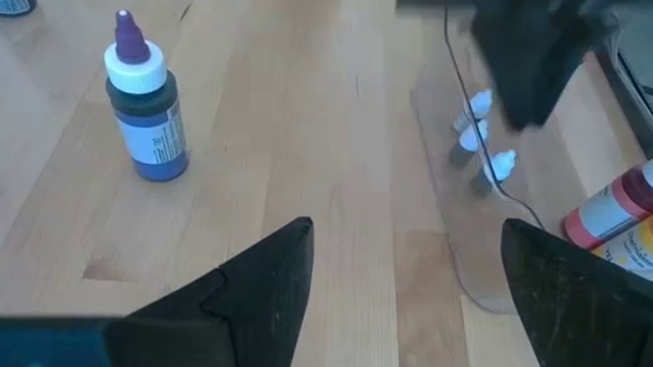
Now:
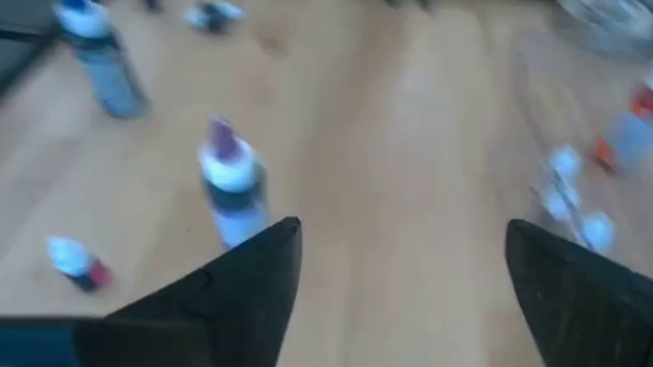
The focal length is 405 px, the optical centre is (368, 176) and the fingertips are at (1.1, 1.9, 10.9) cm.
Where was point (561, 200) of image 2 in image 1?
[476, 139]
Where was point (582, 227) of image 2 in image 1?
[491, 161]
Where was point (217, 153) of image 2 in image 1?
[119, 50]
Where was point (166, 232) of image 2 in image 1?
[61, 145]
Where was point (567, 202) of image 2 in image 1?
[480, 139]
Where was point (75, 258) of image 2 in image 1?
out of view
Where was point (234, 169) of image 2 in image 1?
[140, 70]
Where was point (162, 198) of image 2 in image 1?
[56, 109]
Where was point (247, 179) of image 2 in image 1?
[155, 80]
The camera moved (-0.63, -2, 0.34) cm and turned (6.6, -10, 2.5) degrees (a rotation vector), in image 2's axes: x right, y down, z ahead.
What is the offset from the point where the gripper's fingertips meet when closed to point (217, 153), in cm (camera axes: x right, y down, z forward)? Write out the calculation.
In image 1: (119, 50)
Lens distortion: small
With the camera's turn undone = (119, 50) rotated by (-6.6, 10, -2.5) degrees = (209, 116)
Disparity in y = 116 - 153 = -37 px
Pixels from centre = 116 - 176 = -60 px
Depth = (focal length · move down - pixels from centre · move ahead) / disparity = (405 · (-2) - (-60) · 0.34) / (-37) = (-810 - (-20.4)) / (-37) = -789.6 / (-37) = 21.3 cm
Right of the camera = (x - centre x) · depth / focal length = (217 - 368) · 21.3 / 405 = -7.9 cm
Down from the camera = (y - centre y) · depth / focal length = (153 - 176) · 21.3 / 405 = -1.2 cm
Offset = (right, down, depth) - fingertips = (-7.9, -1.2, 21.3) - (1.1, 1.9, 10.9) = (-9.0, -3.1, 10.4) cm
If I closed now, would that point be between the fingertips? no
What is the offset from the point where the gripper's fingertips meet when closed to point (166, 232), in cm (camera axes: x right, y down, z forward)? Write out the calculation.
In image 1: (61, 145)
Lens distortion: small
With the camera's turn undone = (61, 145) rotated by (-6.6, 10, -2.5) degrees = (160, 203)
Disparity in y = 203 - 232 = -29 px
Pixels from centre = 203 - 176 = 27 px
Depth = (focal length · move down - pixels from centre · move ahead) / disparity = (405 · (-2) - 27 · 0.34) / (-29) = (-810 - 9.18) / (-29) = -819.18 / (-29) = 28.2 cm
Right of the camera = (x - centre x) · depth / focal length = (166 - 368) · 28.2 / 405 = -14.1 cm
Down from the camera = (y - centre y) · depth / focal length = (232 - 176) · 28.2 / 405 = 3.9 cm
Offset = (right, down, depth) - fingertips = (-14.1, 3.9, 28.2) - (1.1, 1.9, 10.9) = (-15.2, 2.0, 17.3) cm
If I closed now, would that point be between the fingertips? no
